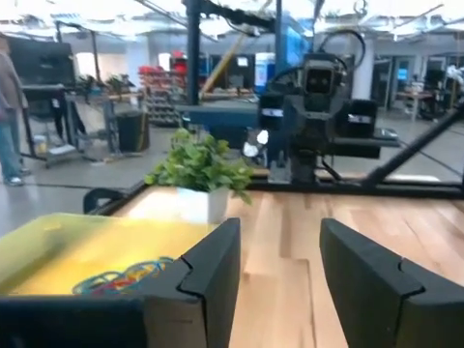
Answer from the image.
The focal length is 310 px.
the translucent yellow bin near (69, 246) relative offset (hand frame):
Left: 267 millimeters; down: 184 millimeters; forward: 275 millimeters.
